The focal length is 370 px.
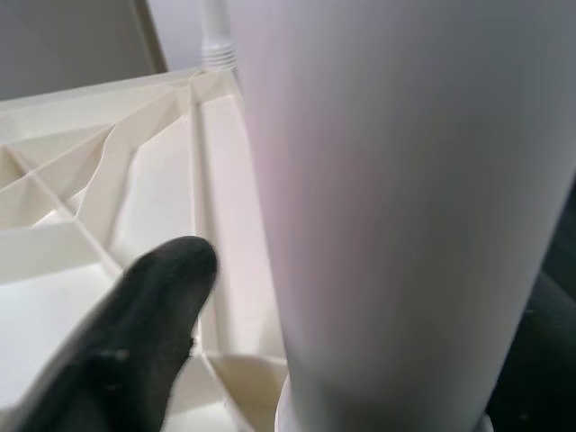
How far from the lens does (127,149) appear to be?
0.978ft

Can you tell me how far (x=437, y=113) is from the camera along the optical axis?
3.3 cm

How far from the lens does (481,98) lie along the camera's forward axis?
33 millimetres

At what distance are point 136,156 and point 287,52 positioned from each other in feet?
0.953

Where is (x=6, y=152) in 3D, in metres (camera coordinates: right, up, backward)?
(-0.235, 0.050, -0.301)

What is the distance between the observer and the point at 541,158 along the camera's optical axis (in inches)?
1.52

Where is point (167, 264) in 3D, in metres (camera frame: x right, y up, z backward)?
(-0.024, -0.011, -0.073)

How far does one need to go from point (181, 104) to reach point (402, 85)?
355 mm

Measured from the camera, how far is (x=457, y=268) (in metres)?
0.042

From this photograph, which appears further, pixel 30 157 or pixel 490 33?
pixel 30 157

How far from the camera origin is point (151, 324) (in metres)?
0.063

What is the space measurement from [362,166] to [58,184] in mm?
272

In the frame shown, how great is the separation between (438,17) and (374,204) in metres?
0.018

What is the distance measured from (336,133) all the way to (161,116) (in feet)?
1.114

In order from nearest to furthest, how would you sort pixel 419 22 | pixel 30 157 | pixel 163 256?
pixel 419 22 < pixel 163 256 < pixel 30 157

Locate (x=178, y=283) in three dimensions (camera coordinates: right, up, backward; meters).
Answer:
(-0.022, -0.014, -0.072)

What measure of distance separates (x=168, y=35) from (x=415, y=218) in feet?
1.544

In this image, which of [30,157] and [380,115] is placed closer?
[380,115]

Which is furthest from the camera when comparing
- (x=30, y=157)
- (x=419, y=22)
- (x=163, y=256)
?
(x=30, y=157)

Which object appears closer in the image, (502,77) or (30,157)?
(502,77)

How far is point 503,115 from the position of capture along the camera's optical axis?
3.4 centimetres

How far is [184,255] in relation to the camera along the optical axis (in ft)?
0.256

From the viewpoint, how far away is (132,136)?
12.44 inches
